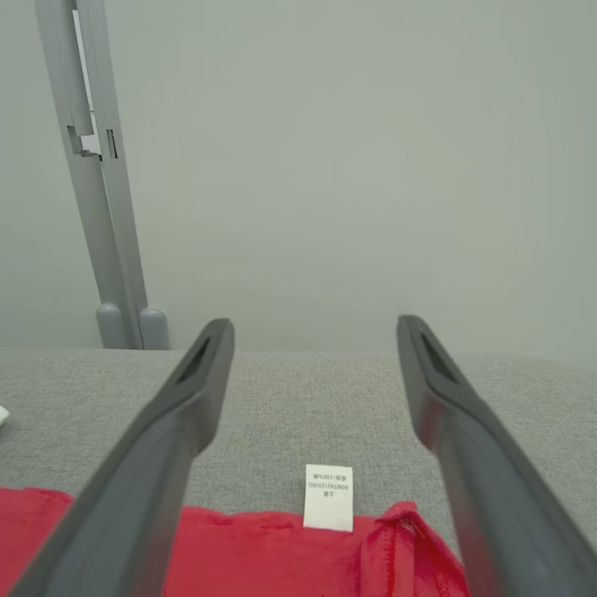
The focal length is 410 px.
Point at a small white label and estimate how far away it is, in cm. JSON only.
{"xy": [327, 494], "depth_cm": 21.7}
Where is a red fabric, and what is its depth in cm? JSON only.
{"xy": [243, 554], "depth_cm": 19.1}
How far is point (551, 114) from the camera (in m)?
0.531
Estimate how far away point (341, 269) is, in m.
0.624
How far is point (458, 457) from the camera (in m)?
0.072
